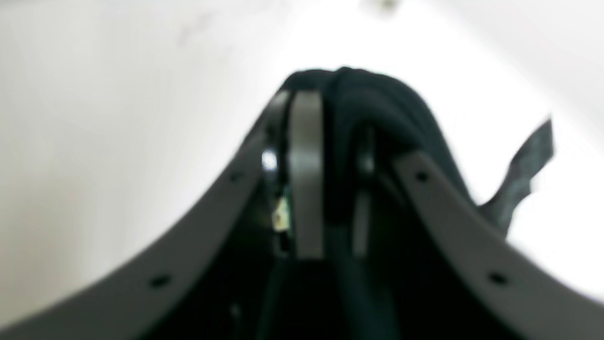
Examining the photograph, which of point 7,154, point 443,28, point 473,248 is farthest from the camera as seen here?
point 443,28

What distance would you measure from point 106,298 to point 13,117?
47.5 cm

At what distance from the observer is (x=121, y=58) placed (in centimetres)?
49.5

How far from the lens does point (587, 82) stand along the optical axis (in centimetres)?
51.2

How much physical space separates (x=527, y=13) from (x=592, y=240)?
1.125ft

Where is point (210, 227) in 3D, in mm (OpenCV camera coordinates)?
(-16, 10, 71)

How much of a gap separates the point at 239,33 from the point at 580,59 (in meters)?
0.48

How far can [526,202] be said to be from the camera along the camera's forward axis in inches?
16.22

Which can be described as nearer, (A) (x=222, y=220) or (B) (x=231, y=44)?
(A) (x=222, y=220)

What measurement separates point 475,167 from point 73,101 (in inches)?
18.06

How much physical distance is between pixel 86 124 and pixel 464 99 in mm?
448

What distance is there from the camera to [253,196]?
0.266 feet

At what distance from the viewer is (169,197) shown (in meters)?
0.40

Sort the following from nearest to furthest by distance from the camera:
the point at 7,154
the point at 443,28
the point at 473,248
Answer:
the point at 473,248
the point at 7,154
the point at 443,28

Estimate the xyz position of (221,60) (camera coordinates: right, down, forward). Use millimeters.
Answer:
(-103, -143, 508)

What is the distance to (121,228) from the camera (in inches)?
14.75

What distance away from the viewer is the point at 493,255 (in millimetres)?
62

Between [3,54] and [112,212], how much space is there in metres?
0.27

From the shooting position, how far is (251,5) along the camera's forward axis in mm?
574

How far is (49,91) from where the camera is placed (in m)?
0.46

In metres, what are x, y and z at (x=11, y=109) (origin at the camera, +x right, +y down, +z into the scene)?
(-0.312, -0.067, 0.440)

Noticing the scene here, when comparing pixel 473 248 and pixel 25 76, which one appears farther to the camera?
pixel 25 76

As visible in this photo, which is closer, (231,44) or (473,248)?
(473,248)
